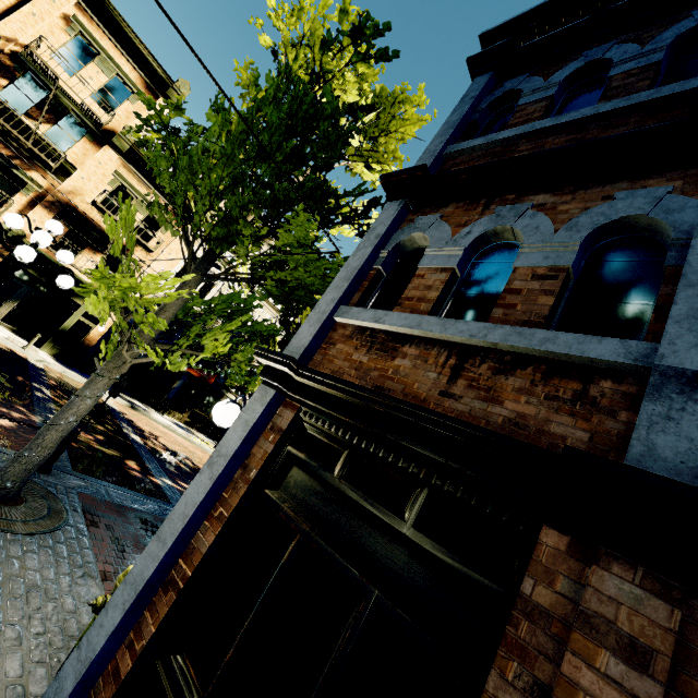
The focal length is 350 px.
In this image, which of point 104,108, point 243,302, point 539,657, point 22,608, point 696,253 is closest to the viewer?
point 539,657

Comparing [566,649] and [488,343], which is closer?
[566,649]

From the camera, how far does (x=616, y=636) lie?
138cm

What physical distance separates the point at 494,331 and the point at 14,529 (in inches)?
244

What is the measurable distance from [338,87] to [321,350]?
4.87 m

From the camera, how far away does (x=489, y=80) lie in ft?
16.8

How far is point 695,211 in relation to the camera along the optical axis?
2375 mm

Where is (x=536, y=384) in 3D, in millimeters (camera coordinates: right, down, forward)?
(1228, 233, 2291)

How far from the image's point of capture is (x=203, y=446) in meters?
19.4

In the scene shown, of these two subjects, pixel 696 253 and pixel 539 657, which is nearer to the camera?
pixel 539 657

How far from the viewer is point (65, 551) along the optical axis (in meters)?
4.69

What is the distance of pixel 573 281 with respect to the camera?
275 cm

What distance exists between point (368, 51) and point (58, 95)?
18671 mm

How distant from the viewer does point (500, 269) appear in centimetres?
328

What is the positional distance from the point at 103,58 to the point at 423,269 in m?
22.6

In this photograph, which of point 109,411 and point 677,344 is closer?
point 677,344

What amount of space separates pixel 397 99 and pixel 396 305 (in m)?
6.33

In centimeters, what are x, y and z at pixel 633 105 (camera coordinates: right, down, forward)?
(264, -227, 325)

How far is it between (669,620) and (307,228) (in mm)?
5151

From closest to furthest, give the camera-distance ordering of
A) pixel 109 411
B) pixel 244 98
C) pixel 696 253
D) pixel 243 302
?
1. pixel 696 253
2. pixel 244 98
3. pixel 243 302
4. pixel 109 411

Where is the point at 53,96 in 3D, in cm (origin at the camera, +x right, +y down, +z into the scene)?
(-1308, -1120, 1548)

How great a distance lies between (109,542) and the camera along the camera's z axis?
5535mm

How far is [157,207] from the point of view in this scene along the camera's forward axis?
237 inches
